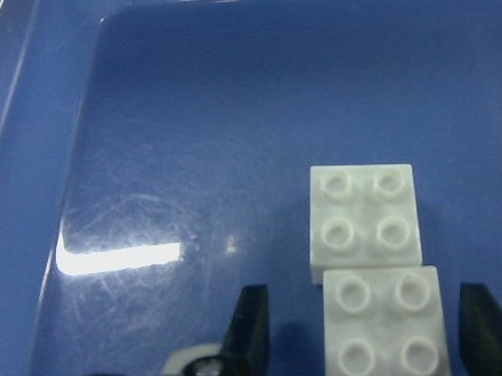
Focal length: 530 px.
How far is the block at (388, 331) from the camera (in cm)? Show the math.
Actual span ≈ 3.1 cm
Opposite edges: (324, 333), (444, 330)
Span in pixels = √((444 − 324)² + (333 − 330)²) = 120 px
Distance = focal length × actual span / span in pixels = 530 × 3.1 / 120 = 13.7 cm
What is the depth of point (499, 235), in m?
0.174
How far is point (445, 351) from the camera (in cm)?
13.6
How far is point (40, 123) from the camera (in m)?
0.189
